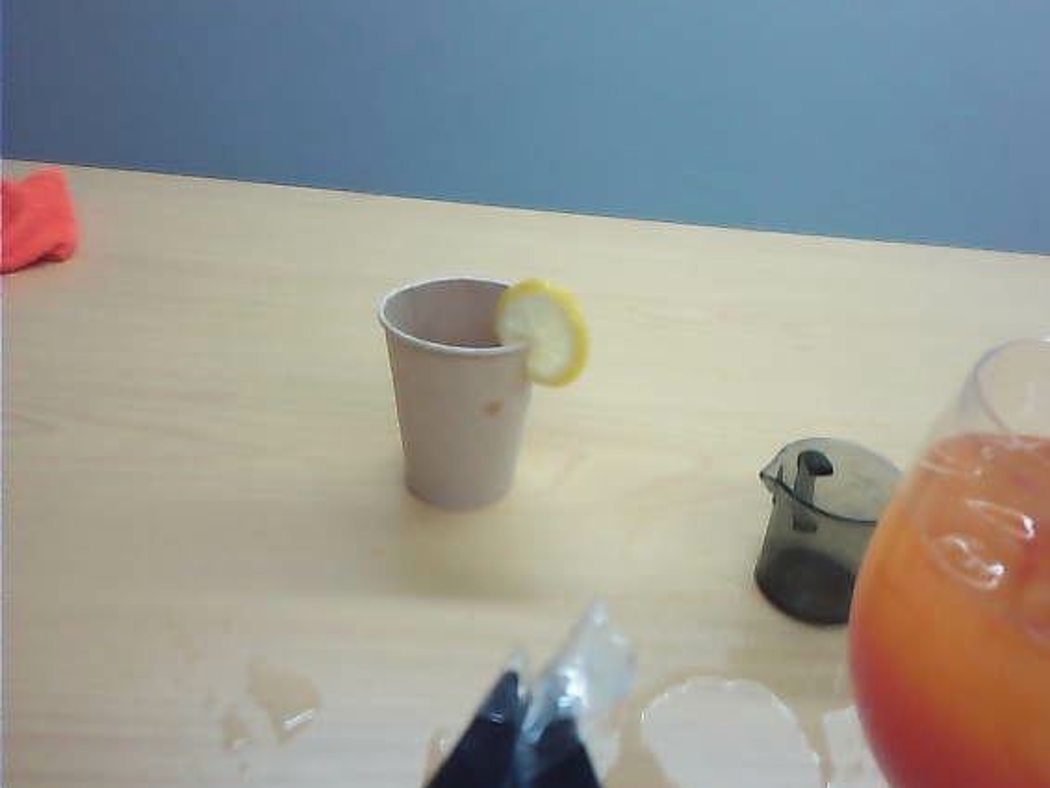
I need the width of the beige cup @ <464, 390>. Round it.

6 cm

